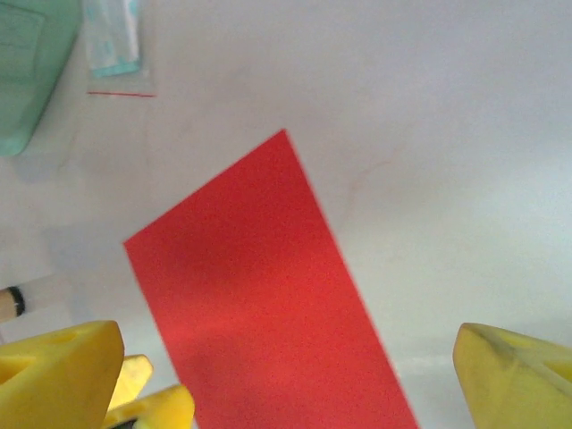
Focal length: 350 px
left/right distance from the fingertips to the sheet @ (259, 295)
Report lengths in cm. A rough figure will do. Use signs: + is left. 2
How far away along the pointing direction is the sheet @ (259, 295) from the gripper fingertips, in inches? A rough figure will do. 4
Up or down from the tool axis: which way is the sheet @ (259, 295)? down
